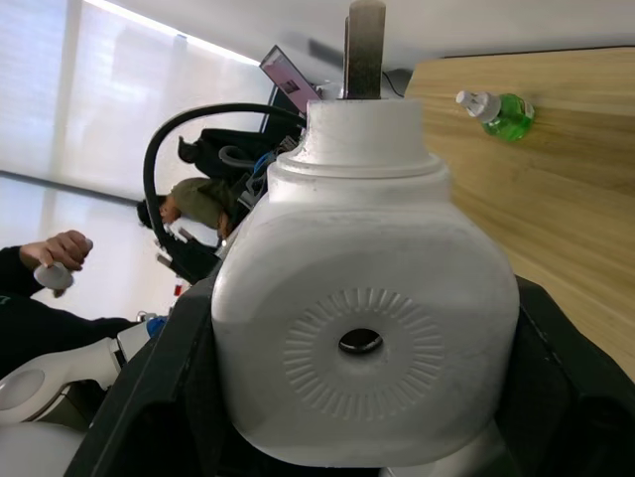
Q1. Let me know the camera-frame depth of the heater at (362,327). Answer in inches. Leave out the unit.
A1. 2.8

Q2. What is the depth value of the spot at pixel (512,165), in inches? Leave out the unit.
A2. 15.8

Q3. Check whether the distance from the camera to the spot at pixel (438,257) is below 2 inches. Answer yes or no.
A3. no

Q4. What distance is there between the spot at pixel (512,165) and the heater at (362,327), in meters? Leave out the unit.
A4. 0.395

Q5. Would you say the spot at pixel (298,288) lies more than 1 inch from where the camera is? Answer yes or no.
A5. yes

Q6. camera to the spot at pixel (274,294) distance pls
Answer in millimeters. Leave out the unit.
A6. 66

